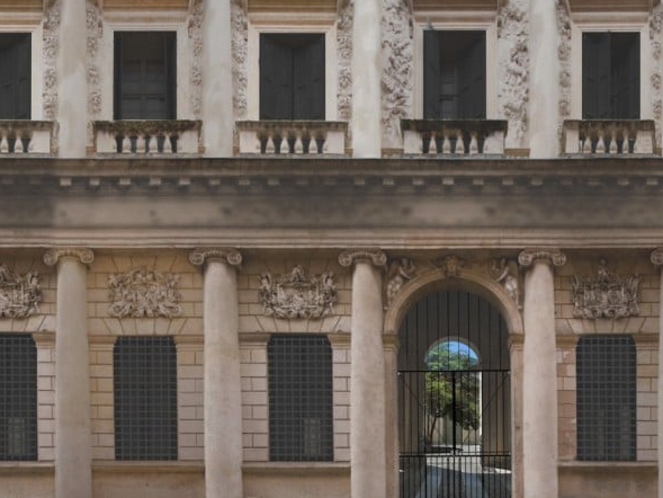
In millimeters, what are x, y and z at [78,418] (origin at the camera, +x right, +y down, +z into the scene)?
(-4632, 3098, 19050)

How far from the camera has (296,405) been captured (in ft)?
64.1

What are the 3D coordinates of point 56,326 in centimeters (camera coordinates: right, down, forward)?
(-506, 142, 1917)

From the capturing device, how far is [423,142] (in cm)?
1947

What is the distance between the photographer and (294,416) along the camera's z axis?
1955 cm

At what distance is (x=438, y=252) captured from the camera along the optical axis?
1924 centimetres

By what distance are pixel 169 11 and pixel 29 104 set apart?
10.3 ft

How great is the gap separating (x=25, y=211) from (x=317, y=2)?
6.66 m

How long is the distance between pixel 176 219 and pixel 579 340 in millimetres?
7787

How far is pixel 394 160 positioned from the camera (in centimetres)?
1883

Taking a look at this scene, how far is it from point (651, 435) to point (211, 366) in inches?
323

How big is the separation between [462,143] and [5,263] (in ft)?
28.6

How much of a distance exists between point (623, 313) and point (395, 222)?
4.56 metres

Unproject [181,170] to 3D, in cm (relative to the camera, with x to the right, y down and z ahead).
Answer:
(-269, -141, 1881)

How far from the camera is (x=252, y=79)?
19573 mm

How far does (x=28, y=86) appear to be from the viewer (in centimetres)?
1955

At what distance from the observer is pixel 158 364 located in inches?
768

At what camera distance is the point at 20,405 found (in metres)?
19.4
